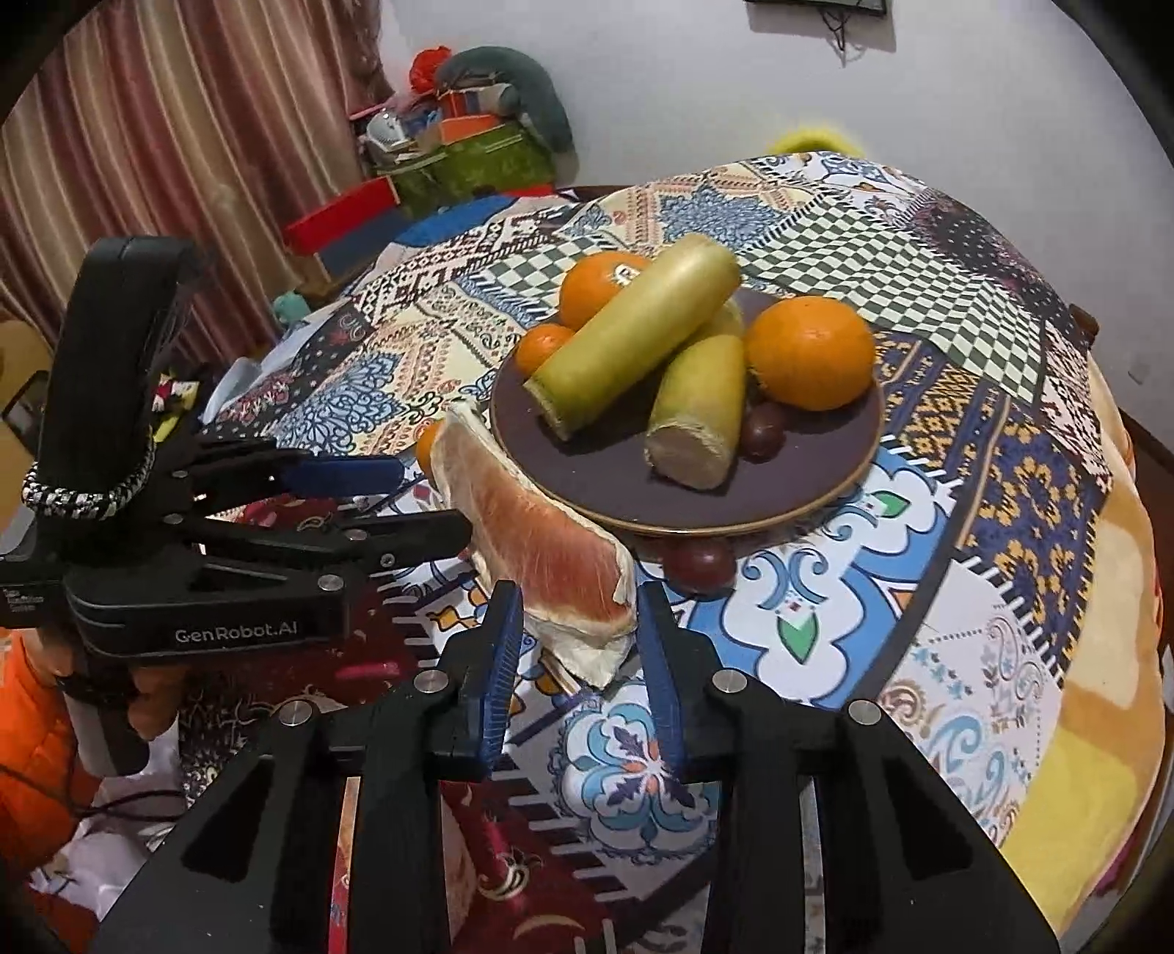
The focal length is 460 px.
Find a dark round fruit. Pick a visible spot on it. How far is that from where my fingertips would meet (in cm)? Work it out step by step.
Where the fingertips would meet: pixel (577, 611), depth ≈ 12.9 cm
Dark round fruit: pixel (703, 568), depth ≈ 14.6 cm
Forward = object depth - fingertip depth = 14.6 - 12.9 = 1.7 cm
Right of the fingertips ≈ 4.2 cm
Down from the fingertips ≈ -0.9 cm
Distance = √(forward² + right² + down²) = √(1.7² + 4.2² + (-0.9)²) = 4.6 cm
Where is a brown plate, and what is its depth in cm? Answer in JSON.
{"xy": [596, 472], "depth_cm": 19.3}
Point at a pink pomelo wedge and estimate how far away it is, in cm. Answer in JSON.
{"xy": [572, 571], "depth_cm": 12.4}
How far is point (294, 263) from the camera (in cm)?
138.5
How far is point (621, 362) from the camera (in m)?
0.182
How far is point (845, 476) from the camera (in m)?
0.152
